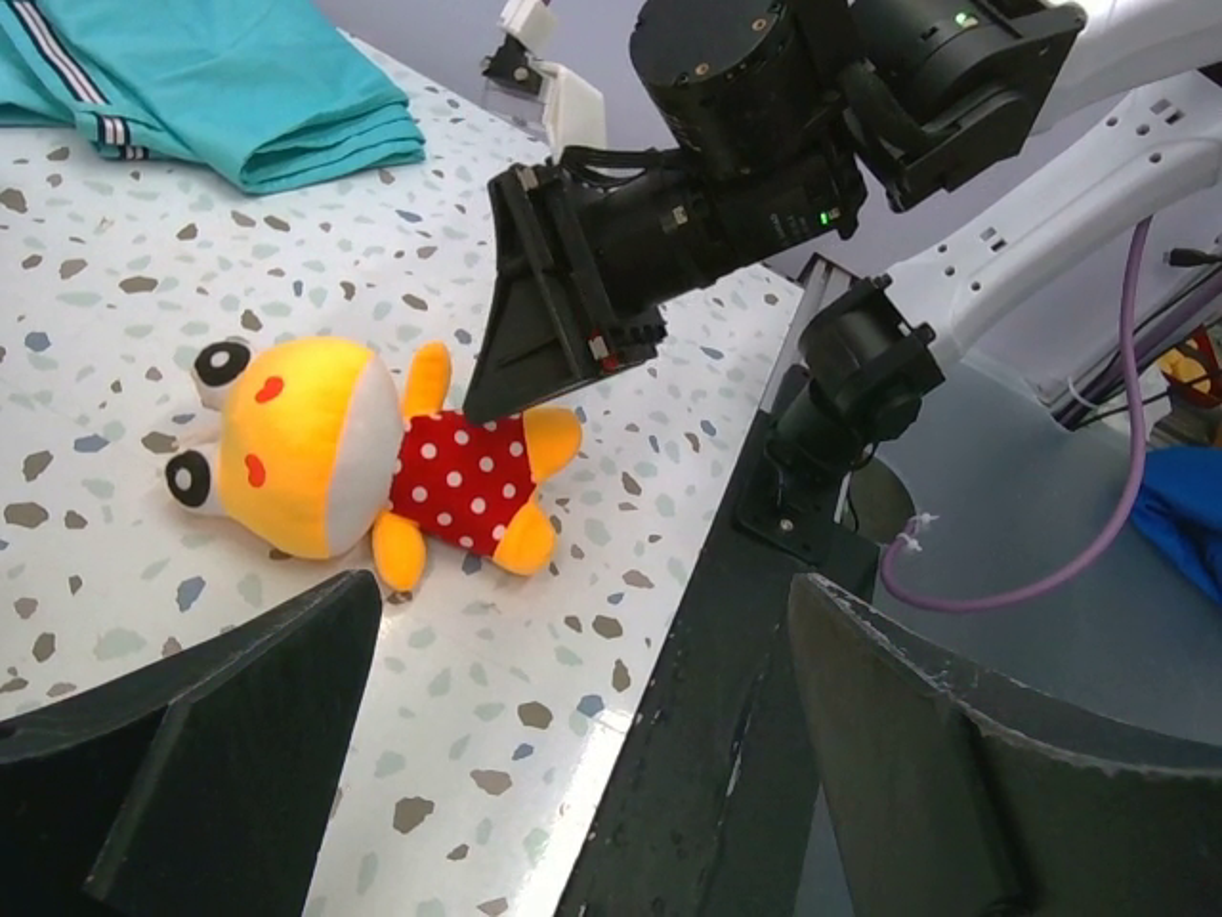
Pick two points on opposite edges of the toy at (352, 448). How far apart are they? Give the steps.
Real size ≈ 16.6 cm
Opposite edges: (220, 413), (534, 498)
Size in the image = √((534 − 220)² + (498 − 413)²) = 325 px
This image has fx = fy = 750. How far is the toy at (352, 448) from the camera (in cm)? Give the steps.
Distance = focal length × real size / size in the image = 750 × 16.6 / 325 = 38.3 cm
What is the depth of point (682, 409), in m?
0.581
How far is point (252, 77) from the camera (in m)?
0.574
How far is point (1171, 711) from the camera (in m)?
0.556
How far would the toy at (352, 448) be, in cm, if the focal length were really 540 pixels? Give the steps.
Distance = focal length × real size / size in the image = 540 × 16.6 / 325 = 27.6 cm
